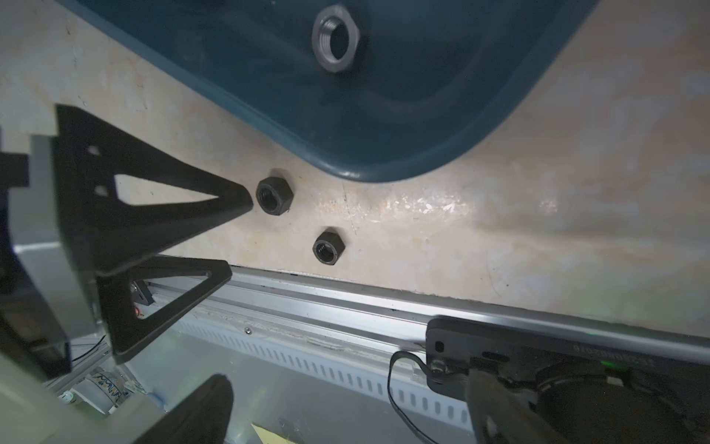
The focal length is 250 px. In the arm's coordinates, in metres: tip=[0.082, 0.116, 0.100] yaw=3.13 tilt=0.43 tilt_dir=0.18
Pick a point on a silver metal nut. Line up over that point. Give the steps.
Silver metal nut: pixel (334, 16)
Going straight down, the gripper lands at: (410, 244)
Gap right in the picture ≈ -0.047 m
Gap up in the picture ≈ 0.114 m
Picture right, in the arm's axes = (cos(yaw), sin(yaw)) = (cos(3.13), sin(3.13)) = (-1.000, 0.012)
Picture up, in the arm's axes = (-sin(yaw), cos(yaw)) = (-0.012, -1.000)
Move = gap right × picture right + gap up × picture up = -0.047 × (-1.000, 0.012) + 0.114 × (-0.012, -1.000) = (0.046, -0.115) m
Goal = tip + move = (0.082, 0.116) + (0.046, -0.115) = (0.128, 0.001) m
Distance to move = √(0.046² + (-0.115)²) = 0.124 m
Lined up before moving (within 0.02 m)? 0.124 ≥ 0.02, so no
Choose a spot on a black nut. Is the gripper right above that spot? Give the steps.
Black nut: pixel (274, 195)
Going straight down, the gripper lands at: (410, 244)
Gap right in the picture ≈ -0.096 m
Gap up in the picture ≈ 0.023 m
Picture right, in the arm's axes = (cos(yaw), sin(yaw)) = (cos(3.13), sin(3.13)) = (-1.000, 0.012)
Picture up, in the arm's axes = (-sin(yaw), cos(yaw)) = (-0.012, -1.000)
Move = gap right × picture right + gap up × picture up = -0.096 × (-1.000, 0.012) + 0.023 × (-0.012, -1.000) = (0.096, -0.024) m
Goal = tip + move = (0.082, 0.116) + (0.096, -0.024) = (0.178, 0.092) m
Distance to move = √(0.096² + (-0.024)²) = 0.099 m
Lined up (within 0.02 m)? 0.099 ≥ 0.02, so no
